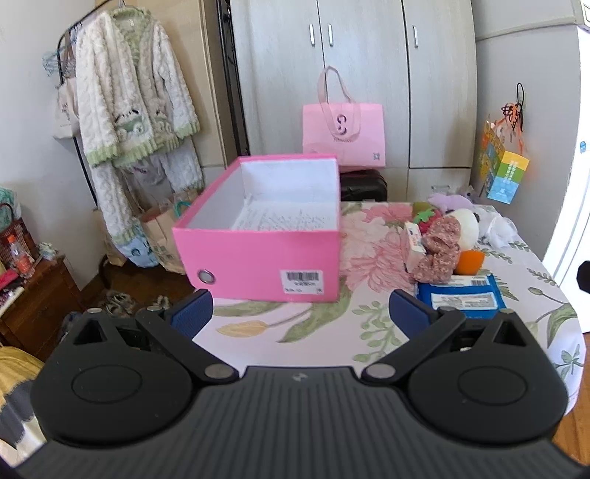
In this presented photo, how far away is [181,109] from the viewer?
1.033 meters

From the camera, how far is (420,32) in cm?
83.7

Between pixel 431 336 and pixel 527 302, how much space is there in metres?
0.364

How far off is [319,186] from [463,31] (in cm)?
105.0

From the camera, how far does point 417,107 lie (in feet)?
3.326

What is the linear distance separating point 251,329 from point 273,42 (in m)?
1.056

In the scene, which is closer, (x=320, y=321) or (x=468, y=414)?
(x=468, y=414)

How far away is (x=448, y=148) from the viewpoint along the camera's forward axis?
3.581ft

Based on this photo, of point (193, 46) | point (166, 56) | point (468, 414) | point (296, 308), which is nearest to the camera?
point (468, 414)

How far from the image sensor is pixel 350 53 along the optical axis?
36.41 inches

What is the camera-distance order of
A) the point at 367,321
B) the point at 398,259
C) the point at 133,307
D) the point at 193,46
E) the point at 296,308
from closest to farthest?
the point at 367,321 → the point at 296,308 → the point at 398,259 → the point at 193,46 → the point at 133,307

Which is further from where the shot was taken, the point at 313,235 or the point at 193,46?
the point at 193,46

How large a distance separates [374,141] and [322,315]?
0.821 metres

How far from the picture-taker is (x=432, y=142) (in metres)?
1.086

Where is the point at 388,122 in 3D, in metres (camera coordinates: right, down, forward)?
(0.384, -0.446, 1.059)

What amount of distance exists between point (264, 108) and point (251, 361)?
40.40 inches

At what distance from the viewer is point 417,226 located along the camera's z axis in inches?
16.15

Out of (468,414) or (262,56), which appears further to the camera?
(262,56)

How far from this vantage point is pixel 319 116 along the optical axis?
100.0 cm

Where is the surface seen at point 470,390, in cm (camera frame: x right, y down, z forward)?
(4.0, 3.8, 4.6)

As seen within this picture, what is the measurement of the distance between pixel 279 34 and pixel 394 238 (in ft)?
3.075

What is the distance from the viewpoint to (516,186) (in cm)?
71.2

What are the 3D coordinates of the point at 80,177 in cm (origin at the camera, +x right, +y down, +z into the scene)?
(-121.4, -28.1, 116.0)
